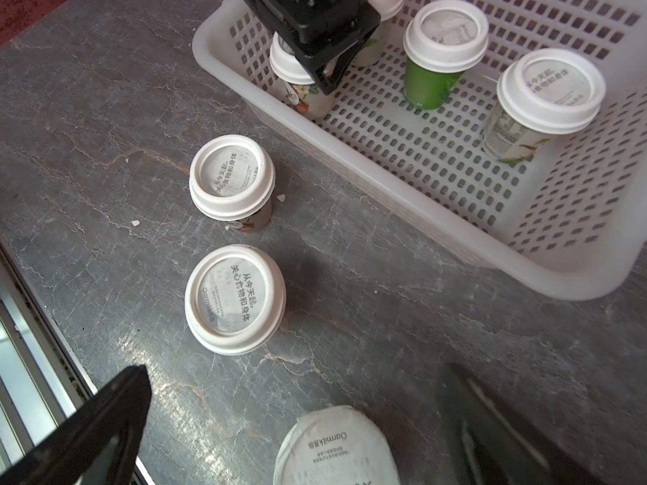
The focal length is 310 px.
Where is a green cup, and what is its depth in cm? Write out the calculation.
Pixel: (429, 86)
Edges: (404, 80), (449, 92)
Size in the image = √((449 - 404)² + (92 - 80)²) = 47 px
Real size ≈ 4.5 cm
Depth = focal length · real size / size in the image = 310 · 4.5 / 47 = 29.7 cm
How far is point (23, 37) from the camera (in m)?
0.48
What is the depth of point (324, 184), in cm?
32.7
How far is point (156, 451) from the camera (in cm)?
24.8
